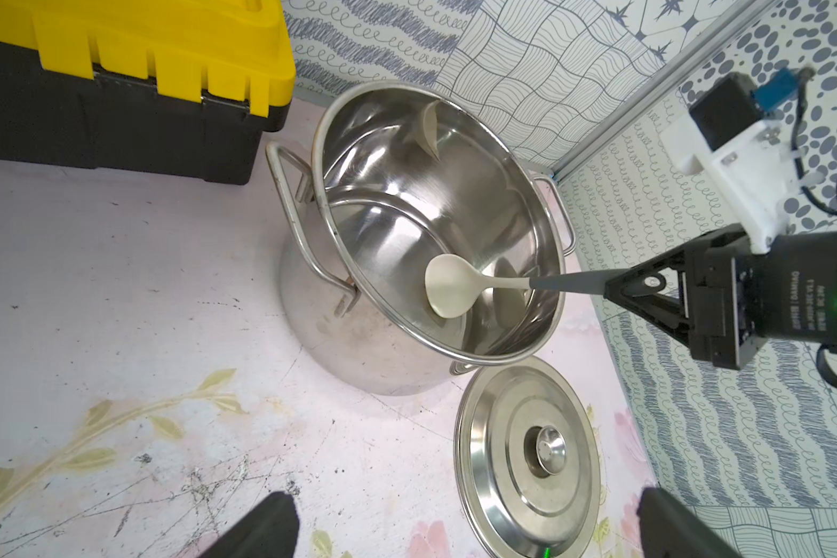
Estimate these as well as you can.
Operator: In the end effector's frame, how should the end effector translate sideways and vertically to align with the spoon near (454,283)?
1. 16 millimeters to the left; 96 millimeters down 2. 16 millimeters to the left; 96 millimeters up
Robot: 1
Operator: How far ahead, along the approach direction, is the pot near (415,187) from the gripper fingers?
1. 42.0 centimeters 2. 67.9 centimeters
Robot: 1
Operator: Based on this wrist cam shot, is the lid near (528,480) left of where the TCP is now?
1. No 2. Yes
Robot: 1
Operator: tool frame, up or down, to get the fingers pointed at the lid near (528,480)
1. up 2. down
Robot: 2
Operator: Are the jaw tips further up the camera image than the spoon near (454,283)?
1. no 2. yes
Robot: 1
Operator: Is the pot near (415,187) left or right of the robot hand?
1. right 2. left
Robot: 2
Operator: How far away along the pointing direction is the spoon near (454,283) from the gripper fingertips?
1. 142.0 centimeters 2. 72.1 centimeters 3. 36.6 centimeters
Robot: 3
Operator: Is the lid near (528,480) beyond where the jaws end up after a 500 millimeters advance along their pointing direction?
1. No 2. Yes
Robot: 1
